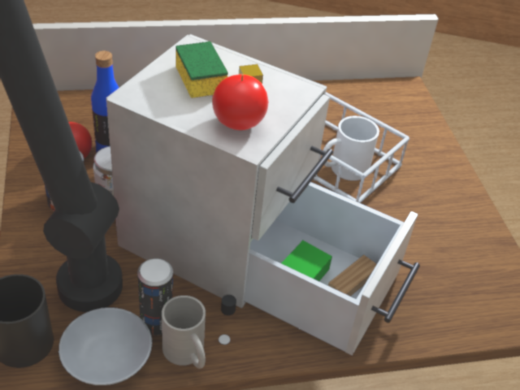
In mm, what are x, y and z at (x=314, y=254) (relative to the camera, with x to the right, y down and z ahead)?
(94, 104, 1264)

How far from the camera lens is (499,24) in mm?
3628

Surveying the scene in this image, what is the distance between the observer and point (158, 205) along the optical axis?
3.849ft

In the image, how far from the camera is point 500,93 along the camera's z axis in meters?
3.372

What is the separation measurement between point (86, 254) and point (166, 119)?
0.785ft

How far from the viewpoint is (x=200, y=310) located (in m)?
1.121

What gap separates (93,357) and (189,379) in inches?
6.08

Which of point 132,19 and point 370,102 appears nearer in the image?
point 370,102

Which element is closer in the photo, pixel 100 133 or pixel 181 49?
pixel 181 49

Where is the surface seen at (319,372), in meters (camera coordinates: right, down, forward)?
(0.095, 0.282, 1.154)

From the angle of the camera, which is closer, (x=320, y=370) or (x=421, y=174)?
(x=320, y=370)

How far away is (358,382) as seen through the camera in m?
2.194

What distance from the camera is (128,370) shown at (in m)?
1.113

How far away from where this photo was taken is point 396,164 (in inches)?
59.81

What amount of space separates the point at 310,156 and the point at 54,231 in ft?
1.377

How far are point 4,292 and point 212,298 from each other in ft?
1.101

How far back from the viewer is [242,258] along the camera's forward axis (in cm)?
114.5
